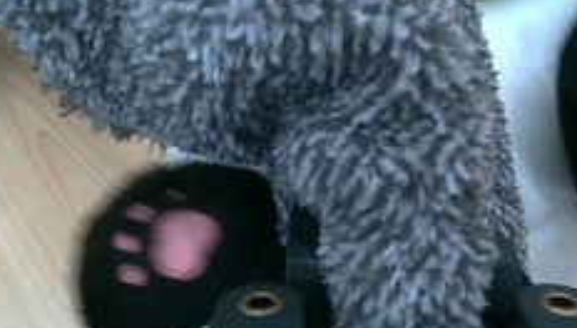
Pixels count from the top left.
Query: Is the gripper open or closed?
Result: Open, with fabric between its jaws
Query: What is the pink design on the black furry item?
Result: A paw print
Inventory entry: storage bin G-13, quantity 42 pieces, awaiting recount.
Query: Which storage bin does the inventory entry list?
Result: G-13
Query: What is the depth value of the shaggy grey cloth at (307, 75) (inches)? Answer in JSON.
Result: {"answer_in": 3.1}
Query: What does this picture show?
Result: A close-up wrist-camera view of shaggy grey fabric at a black gripper, with a black furry item bearing a pink paw print beside it on a wood-look surface.
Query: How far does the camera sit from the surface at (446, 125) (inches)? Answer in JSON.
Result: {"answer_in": 2.9}
